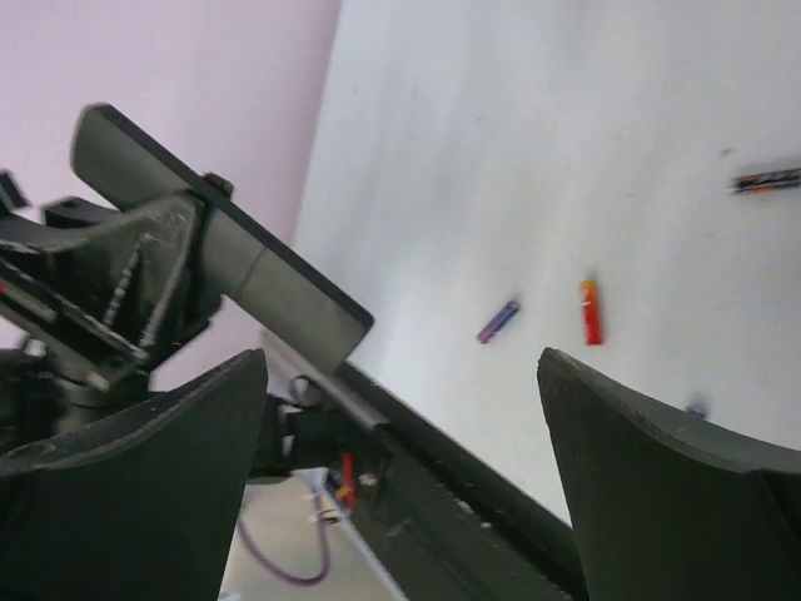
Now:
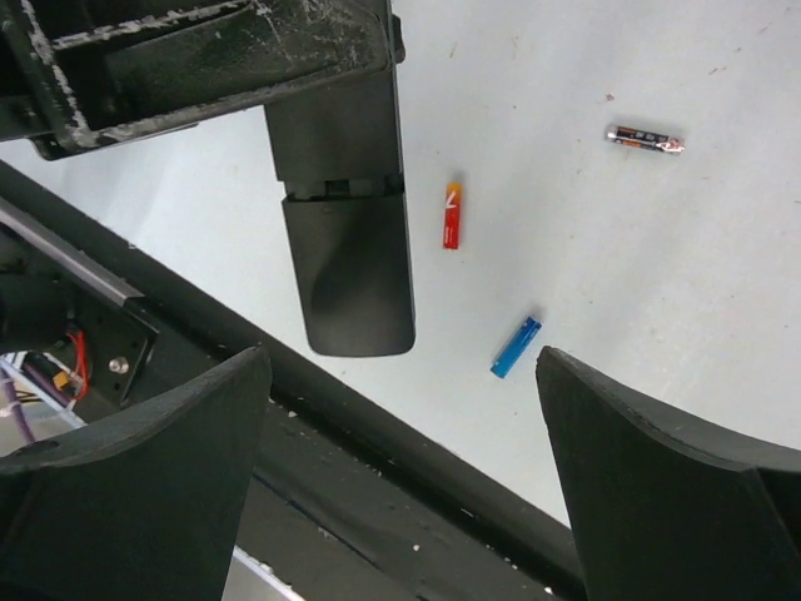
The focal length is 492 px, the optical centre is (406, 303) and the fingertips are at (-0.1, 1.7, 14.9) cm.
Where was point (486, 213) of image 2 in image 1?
[624, 302]
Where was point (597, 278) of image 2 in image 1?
[764, 351]
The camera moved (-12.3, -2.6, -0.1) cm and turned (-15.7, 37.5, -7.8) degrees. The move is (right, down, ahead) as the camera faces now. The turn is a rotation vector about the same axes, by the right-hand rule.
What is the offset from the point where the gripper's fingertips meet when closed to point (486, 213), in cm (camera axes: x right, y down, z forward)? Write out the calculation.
Same point in image 1: (624, 302)
Lens distortion: small
Without the rotation = (624, 302) rotated by (15.7, -37.5, 7.8) degrees = (295, 170)
Parallax in x = 295 − 486 = -191 px
Pixels from centre = 295 − 406 = -111 px
Depth = (focal length × move right − pixels from centre × move ahead) / parallax = (492 × (-12.3) − (-111) × (-0.1)) / (-191) = (-6051.6 − 11.1) / (-191) = -6062.7 / (-191) = 31.7 cm
Right of the camera = (x − centre x) × depth / focal length = (486 − 406) × 31.7 / 492 = 5.2 cm
Down from the camera = (y − centre y) × depth / focal length = (213 − 303) × 31.7 / 492 = -5.8 cm
From the fingertips = (right, down, depth) − fingertips = (5.2, -5.8, 31.7) − (-0.1, 1.7, 14.9) = (5.3, -7.5, 16.8) cm
Is that point where the fingertips would close? no
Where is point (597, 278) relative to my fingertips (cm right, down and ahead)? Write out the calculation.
Same point in image 1: (764, 351)
Lens distortion: small
Without the rotation = (764, 351) rotated by (15.7, -37.5, 7.8) degrees = (394, 234)
Parallax in x = 394 − 597 = -203 px
Pixels from centre = 394 − 406 = -12 px
Depth = (focal length × move right − pixels from centre × move ahead) / parallax = (492 × (-12.3) − (-12) × (-0.1)) / (-203) = (-6051.6 − 1.2) / (-203) = -6052.8 / (-203) = 29.8 cm
Right of the camera = (x − centre x) × depth / focal length = (597 − 406) × 29.8 / 492 = 11.6 cm
Down from the camera = (y − centre y) × depth / focal length = (278 − 303) × 29.8 / 492 = -1.5 cm
From the fingertips = (right, down, depth) − fingertips = (11.6, -1.5, 29.8) − (-0.1, 1.7, 14.9) = (11.7, -3.2, 14.9) cm
Is that point where the fingertips would close? no
